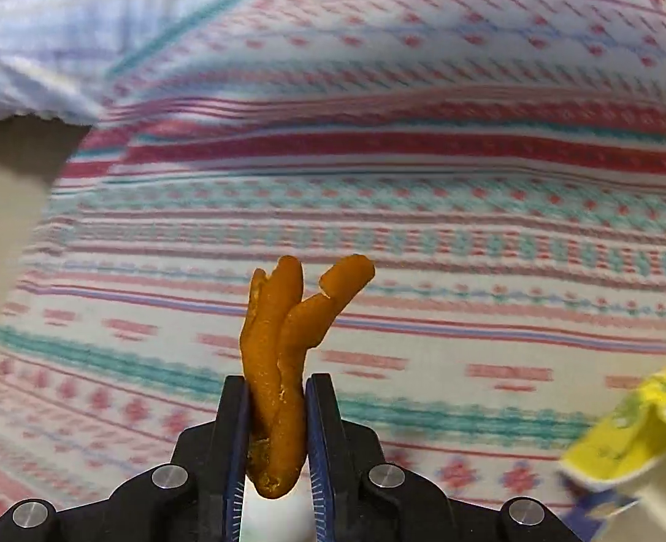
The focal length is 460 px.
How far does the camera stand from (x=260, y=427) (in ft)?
0.30

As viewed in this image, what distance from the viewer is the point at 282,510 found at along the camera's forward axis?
180mm

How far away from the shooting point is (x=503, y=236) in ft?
0.77

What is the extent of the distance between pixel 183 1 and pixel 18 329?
0.30m

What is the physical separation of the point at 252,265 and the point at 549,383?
0.17m

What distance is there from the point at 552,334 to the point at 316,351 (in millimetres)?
118

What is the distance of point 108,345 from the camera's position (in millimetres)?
257

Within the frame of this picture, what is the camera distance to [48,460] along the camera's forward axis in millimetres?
226

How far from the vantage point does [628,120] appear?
0.707ft

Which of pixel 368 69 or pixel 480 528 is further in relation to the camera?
pixel 368 69

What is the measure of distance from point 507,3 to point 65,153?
1.05 metres

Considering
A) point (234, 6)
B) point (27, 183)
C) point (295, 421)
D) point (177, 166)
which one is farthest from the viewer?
point (27, 183)

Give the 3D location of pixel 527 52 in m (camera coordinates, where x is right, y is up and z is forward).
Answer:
(0.094, 0.101, 0.184)

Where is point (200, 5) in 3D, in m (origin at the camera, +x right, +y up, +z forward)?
(-0.099, 0.211, 0.309)

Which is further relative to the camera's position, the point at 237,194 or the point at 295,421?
the point at 237,194

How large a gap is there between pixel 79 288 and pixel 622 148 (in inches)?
14.39

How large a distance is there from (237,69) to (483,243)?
0.559ft

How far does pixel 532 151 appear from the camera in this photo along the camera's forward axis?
0.808 feet

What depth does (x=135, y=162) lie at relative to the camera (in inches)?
12.78

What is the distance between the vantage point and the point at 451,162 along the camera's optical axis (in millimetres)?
261

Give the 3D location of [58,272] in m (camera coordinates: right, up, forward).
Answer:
(-0.205, -0.002, 0.302)

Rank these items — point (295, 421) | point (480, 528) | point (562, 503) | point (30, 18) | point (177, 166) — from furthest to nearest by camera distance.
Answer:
point (30, 18) > point (177, 166) > point (562, 503) > point (295, 421) > point (480, 528)

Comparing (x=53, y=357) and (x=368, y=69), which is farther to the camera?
(x=53, y=357)
